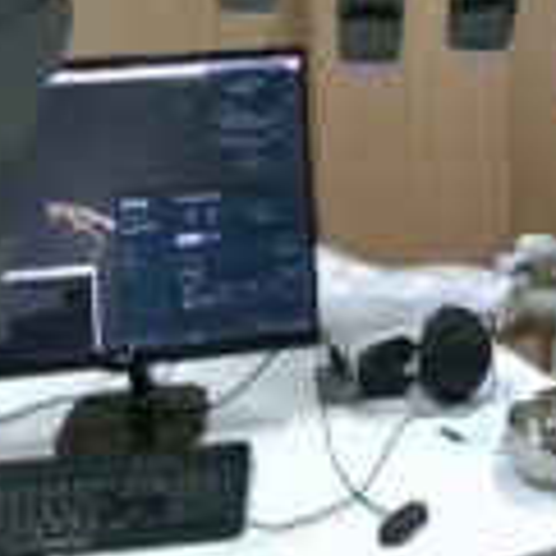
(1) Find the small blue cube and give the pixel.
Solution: Not in view
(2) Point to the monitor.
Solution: (163, 204)
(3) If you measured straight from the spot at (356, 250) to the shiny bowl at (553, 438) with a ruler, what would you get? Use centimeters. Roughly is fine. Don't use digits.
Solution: One hundred eighty-one centimetres
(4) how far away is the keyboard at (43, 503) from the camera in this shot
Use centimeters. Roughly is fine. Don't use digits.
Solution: Seventy-seven centimetres
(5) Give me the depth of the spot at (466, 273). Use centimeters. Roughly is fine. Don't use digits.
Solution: One hundred twelve centimetres
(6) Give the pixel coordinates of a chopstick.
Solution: Not in the image
